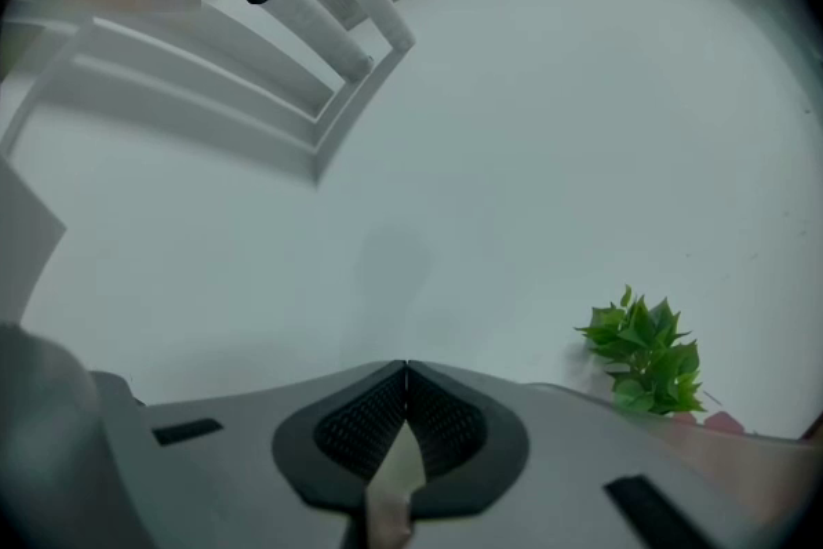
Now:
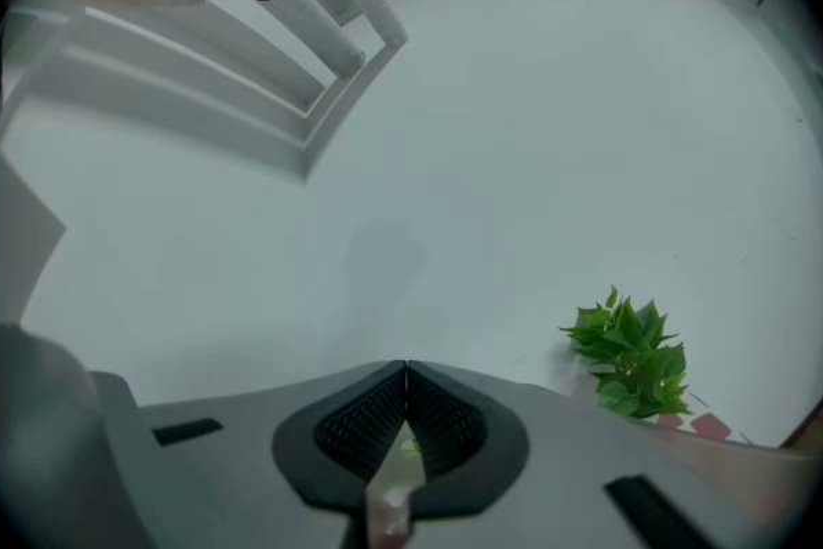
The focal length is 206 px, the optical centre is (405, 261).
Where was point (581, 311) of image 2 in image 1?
[595, 310]
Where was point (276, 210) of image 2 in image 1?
[288, 214]
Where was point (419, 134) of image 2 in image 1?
[429, 137]
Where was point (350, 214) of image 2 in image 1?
[362, 217]
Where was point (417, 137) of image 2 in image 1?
[427, 140]
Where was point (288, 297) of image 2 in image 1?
[301, 300]
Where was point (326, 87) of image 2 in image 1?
[335, 92]
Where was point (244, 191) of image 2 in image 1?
[256, 195]
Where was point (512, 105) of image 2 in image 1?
[521, 106]
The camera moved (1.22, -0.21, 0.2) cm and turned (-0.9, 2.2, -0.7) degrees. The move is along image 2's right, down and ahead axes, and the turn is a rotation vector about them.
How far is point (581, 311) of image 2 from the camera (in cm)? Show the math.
In image 1: (595, 310)
Lens distortion: too large to triangulate
Depth ~ 33.9 cm
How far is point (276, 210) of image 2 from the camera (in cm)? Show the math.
In image 1: (288, 214)
Lens distortion: too large to triangulate
Depth ~ 59.5 cm
